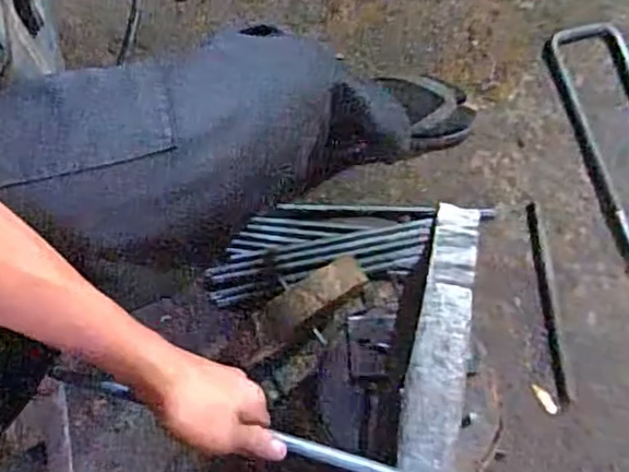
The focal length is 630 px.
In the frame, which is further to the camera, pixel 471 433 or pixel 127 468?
pixel 127 468

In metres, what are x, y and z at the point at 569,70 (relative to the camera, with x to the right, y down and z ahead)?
(0.360, -0.238, 0.996)

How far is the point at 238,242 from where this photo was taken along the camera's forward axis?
2.857ft

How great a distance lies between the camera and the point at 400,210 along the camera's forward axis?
0.910 metres

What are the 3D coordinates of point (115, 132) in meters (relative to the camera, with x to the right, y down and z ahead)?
(-0.132, -0.068, 0.401)

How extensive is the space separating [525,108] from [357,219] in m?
0.308

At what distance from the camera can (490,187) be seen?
954 mm

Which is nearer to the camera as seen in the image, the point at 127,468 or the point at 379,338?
the point at 379,338

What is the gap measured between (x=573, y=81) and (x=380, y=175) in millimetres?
314

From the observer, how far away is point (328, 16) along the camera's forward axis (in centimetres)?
100.0

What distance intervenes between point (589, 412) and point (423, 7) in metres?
0.629

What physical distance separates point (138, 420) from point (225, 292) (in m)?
0.209

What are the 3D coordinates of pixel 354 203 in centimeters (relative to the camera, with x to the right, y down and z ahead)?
(5.1, -4.5, 91.1)

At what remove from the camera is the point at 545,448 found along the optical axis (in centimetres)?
87.8

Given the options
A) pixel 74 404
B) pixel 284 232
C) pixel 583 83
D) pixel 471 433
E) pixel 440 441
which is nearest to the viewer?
pixel 440 441

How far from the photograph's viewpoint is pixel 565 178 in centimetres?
97.1

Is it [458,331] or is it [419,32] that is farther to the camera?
[419,32]

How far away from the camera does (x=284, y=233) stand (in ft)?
2.910

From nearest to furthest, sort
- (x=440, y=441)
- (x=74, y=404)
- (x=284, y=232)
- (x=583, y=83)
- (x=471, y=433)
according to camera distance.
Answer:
(x=440, y=441)
(x=471, y=433)
(x=74, y=404)
(x=284, y=232)
(x=583, y=83)

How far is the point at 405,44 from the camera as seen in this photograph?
100.5 centimetres

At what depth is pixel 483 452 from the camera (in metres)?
0.665

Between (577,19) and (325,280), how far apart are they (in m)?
0.610

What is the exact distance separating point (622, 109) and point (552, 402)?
435 mm
